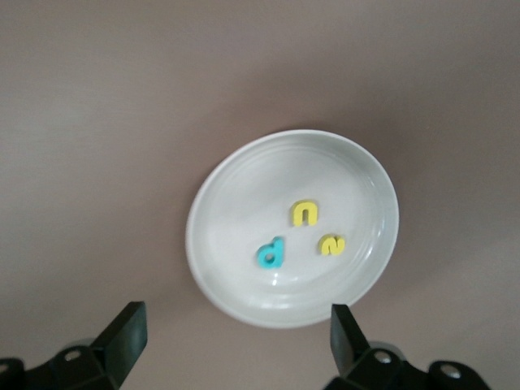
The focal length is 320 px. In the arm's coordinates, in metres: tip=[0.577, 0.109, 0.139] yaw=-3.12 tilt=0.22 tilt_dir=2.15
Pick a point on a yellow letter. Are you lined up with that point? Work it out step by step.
Yellow letter: pixel (302, 207)
Where the gripper would land: (231, 217)
Error right in the picture ~ 0.067 m
Error up in the picture ~ 0.007 m
Picture right, in the arm's axes = (cos(yaw), sin(yaw)) = (cos(-3.12), sin(-3.12)) = (-1.000, -0.022)
Picture up, in the arm's axes = (-sin(yaw), cos(yaw)) = (0.022, -1.000)
Move = error right * picture right + error up * picture up = 0.067 * (-1.000, -0.022) + 0.007 * (0.022, -1.000) = (-0.067, -0.008) m
Goal = tip + move = (0.577, 0.109) + (-0.067, -0.008) = (0.510, 0.101) m
Distance to move = sqrt((-0.067)**2 + (-0.008)**2) = 0.067 m
Lined up (within 0.02 m)? 0.067 >= 0.02, so no
